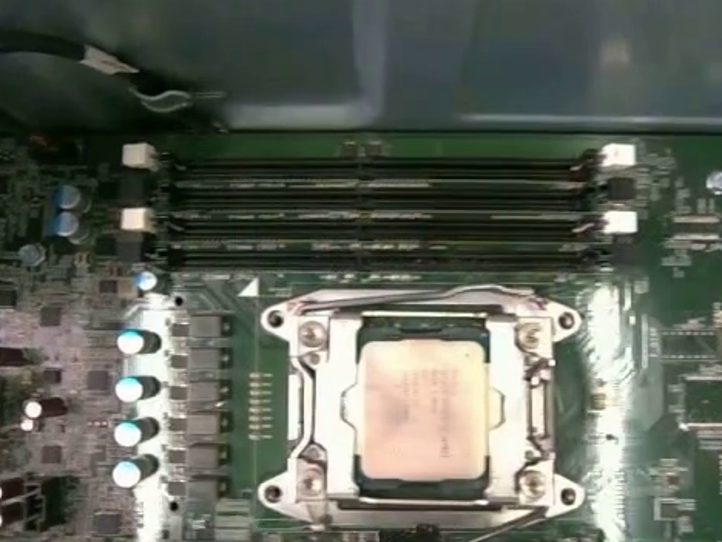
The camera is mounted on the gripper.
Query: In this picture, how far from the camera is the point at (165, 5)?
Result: 14.6 cm.
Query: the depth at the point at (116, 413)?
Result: 19.6 cm.
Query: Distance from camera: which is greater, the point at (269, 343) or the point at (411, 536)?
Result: The point at (269, 343).
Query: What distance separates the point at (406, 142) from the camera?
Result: 20.5 cm.
